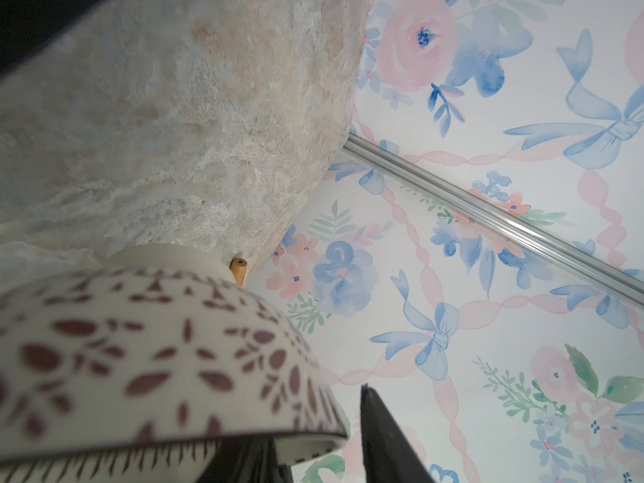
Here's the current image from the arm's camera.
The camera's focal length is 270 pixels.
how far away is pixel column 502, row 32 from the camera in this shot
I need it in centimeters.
37.4 cm
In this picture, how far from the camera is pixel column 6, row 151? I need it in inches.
4.7 in
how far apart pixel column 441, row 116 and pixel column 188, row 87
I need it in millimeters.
467 mm
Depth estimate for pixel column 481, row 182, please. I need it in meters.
0.587 m
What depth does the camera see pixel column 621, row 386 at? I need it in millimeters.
527 mm
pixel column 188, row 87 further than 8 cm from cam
yes
